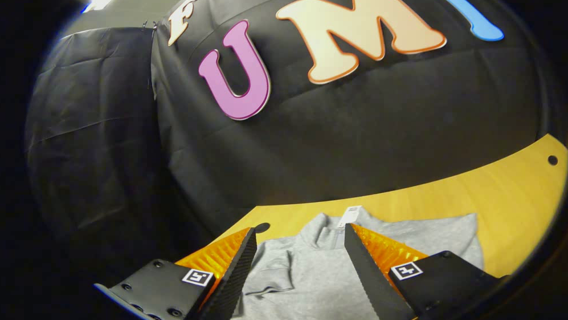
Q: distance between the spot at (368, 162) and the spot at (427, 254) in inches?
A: 12.2 in
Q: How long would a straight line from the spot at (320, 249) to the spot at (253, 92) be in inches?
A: 19.1 in
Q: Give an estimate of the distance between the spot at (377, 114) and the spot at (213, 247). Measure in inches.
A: 17.0 in
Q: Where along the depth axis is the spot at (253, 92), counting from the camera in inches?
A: 19.6 in
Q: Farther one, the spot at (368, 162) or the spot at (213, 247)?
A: The spot at (368, 162)
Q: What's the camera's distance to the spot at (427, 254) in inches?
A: 7.1 in
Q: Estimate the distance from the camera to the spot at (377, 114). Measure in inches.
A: 15.1 in
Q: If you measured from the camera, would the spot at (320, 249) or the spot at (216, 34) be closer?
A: The spot at (320, 249)
